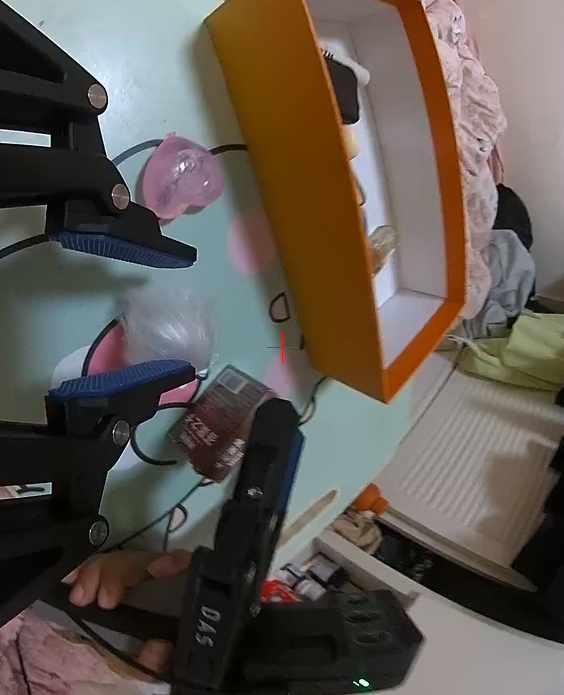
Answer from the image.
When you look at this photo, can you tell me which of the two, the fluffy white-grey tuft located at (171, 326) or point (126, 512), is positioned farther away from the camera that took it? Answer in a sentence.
That would be point (126, 512).
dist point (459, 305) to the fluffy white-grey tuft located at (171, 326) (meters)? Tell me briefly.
Close to 0.225 meters.
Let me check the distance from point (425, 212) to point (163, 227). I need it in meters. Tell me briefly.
Roughly 0.192 meters.
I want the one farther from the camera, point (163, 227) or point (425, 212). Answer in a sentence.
The farther one is point (425, 212).
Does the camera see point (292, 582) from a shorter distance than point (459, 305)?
No.
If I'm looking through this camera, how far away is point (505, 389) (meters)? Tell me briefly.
Depth: 0.908 meters.
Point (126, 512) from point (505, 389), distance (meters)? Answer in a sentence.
It comes to 1.091 meters.
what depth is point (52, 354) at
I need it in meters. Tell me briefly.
Around 0.124 meters.
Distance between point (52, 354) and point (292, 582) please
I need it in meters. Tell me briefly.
Straight line: 0.779 meters.
